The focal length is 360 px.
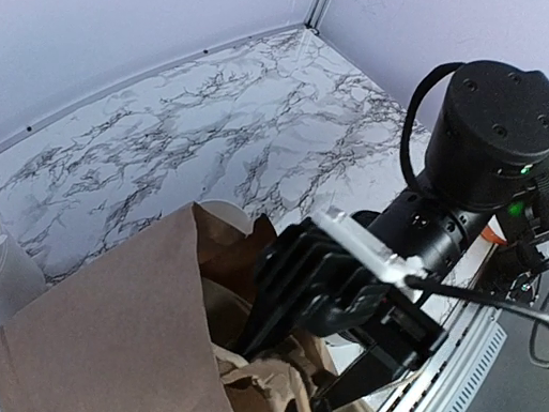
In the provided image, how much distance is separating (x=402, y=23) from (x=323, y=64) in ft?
0.723

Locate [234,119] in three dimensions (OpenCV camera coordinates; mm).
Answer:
(-74, -160, 654)

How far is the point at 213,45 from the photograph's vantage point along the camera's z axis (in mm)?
767

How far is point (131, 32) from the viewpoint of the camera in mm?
590

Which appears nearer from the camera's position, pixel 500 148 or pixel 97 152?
pixel 500 148

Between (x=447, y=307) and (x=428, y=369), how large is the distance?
117 millimetres

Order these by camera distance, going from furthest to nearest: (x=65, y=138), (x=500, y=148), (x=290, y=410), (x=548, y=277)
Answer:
(x=548, y=277), (x=65, y=138), (x=500, y=148), (x=290, y=410)

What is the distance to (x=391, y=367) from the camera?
150 mm

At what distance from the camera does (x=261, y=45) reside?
0.801m

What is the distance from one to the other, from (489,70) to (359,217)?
44.7 cm

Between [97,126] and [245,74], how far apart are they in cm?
32.1

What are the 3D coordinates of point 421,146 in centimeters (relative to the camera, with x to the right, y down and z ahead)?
(31.9, -13.4, 74.1)

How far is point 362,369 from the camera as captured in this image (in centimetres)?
15.6

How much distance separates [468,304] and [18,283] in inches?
27.01

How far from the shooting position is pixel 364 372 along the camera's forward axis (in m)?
0.155

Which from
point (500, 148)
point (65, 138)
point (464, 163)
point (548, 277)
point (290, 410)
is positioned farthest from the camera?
point (548, 277)

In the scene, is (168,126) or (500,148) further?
(168,126)

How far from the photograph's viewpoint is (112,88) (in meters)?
0.636

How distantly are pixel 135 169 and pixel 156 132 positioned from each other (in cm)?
8.6

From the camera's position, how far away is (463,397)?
46.7cm

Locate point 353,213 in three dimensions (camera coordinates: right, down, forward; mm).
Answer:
(134, 12, 604)

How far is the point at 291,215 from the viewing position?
0.574m

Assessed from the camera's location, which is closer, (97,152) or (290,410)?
(290,410)
